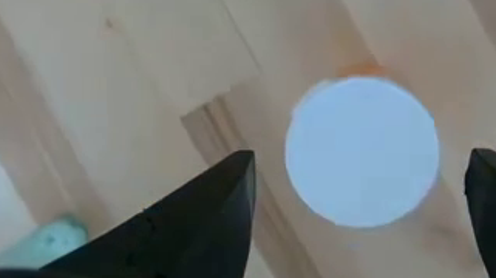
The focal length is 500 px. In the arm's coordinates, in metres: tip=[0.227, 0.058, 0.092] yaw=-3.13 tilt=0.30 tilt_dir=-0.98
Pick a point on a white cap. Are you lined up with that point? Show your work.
White cap: at (363, 150)
Going straight down, the gripper lands at: (374, 137)
Gap right in the picture ~ -0.003 m
Gap up in the picture ~ -0.004 m
Picture right, in the arm's axes = (cos(yaw), sin(yaw)) = (cos(-3.13), sin(-3.13)) = (-1.000, -0.012)
Picture up, in the arm's axes = (-sin(yaw), cos(yaw)) = (0.012, -1.000)
Move = gap right * picture right + gap up * picture up = -0.003 * (-1.000, -0.012) + (-0.004) * (0.012, -1.000) = (0.003, 0.004) m
New position = tip + move = (0.227, 0.058) + (0.003, 0.004) = (0.230, 0.062) m
Length of the move = sqrt(0.003**2 + 0.004**2) = 0.005 m
Lined up (within 0.02 m)? 0.005 < 0.02, so yes
